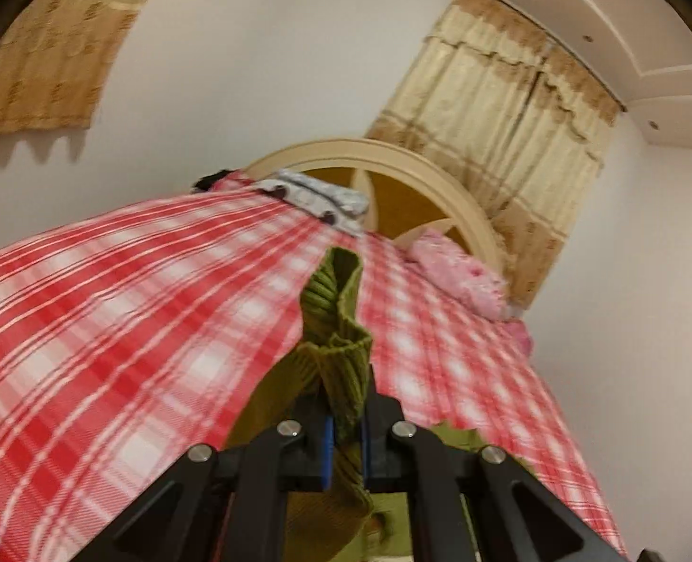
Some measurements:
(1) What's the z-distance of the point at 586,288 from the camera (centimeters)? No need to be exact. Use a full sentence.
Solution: The point at 586,288 lies at roughly 162 cm from the camera.
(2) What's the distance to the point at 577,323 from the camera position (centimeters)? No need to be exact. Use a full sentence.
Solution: From the lens, the point at 577,323 is about 158 cm away.
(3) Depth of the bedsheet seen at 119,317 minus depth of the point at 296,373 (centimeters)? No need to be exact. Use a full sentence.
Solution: The depth of the bedsheet seen at 119,317 exceeds that of the point at 296,373 by 20 cm.
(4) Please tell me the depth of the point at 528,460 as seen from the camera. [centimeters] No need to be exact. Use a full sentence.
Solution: The range from the camera to the point at 528,460 is 43 cm.
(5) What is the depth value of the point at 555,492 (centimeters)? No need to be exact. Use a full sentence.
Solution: In camera coordinates, the point at 555,492 has a depth of 36 cm.
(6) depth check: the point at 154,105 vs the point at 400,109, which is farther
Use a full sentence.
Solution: In this photo, of the point at 154,105 and the point at 400,109, the more distant one is the point at 400,109.
